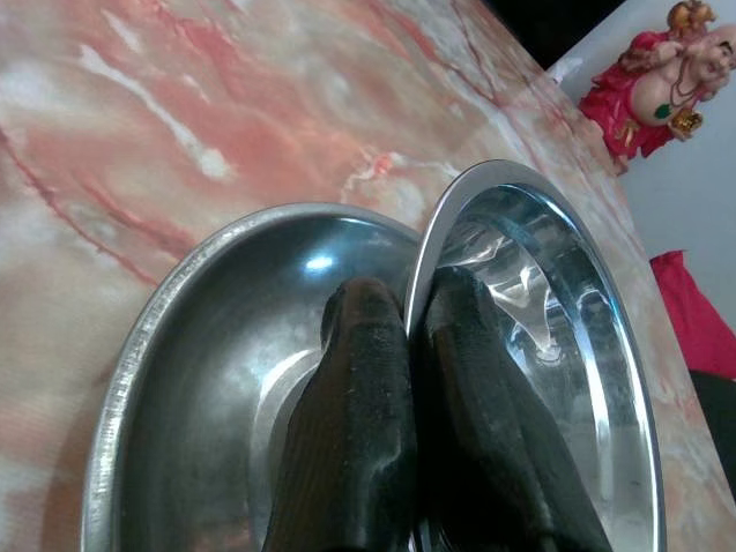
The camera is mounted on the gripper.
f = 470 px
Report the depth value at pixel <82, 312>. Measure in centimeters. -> 14.1 centimeters
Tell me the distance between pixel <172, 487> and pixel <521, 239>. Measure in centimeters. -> 13.6 centimeters
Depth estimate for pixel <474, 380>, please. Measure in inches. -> 2.5 inches
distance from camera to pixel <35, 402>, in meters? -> 0.123 meters
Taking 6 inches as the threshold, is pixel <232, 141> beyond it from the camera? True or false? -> True
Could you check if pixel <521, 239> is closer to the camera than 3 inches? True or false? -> False
